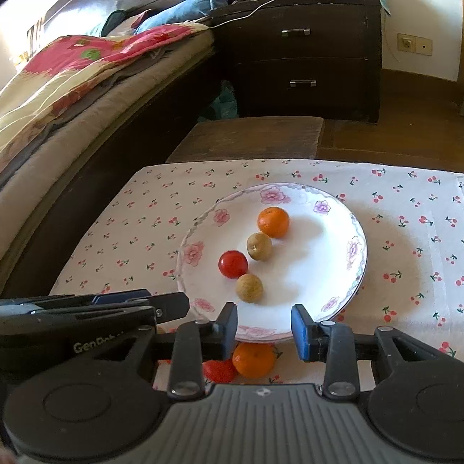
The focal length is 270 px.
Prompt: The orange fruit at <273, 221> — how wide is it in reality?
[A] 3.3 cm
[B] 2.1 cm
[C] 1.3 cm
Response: [A] 3.3 cm

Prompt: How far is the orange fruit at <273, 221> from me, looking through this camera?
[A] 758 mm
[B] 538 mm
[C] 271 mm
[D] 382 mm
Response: [C] 271 mm

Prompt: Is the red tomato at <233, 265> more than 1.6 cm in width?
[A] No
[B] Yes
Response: [B] Yes

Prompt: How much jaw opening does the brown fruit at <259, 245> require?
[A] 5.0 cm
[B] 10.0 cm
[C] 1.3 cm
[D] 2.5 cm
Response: [D] 2.5 cm

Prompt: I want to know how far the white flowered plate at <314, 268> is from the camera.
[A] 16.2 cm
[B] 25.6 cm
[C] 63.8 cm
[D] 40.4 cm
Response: [B] 25.6 cm

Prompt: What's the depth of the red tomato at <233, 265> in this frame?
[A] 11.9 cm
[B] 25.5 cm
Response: [B] 25.5 cm

